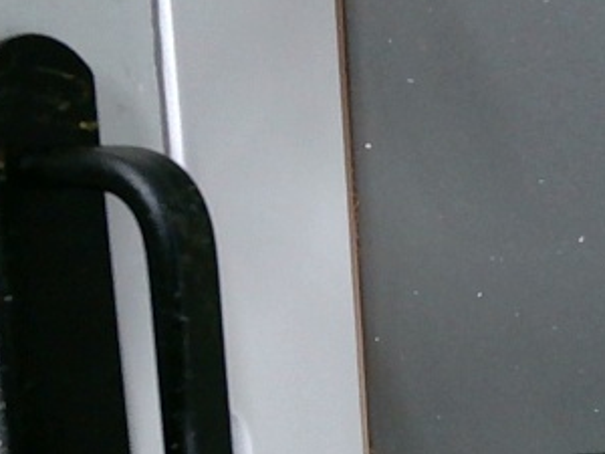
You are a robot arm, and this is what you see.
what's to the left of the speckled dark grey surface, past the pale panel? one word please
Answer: handle
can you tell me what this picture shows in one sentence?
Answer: a close-up of a curved black handle by a pale grey panel, with a dark grey surface dotted with white specks on the right.
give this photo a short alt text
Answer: black handle beside pale and dark grey surfaces
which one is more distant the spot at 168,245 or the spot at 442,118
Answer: The spot at 442,118.
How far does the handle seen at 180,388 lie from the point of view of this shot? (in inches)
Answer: Roughly 5.5 in.
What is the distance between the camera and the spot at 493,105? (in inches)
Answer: Roughly 10.7 in.
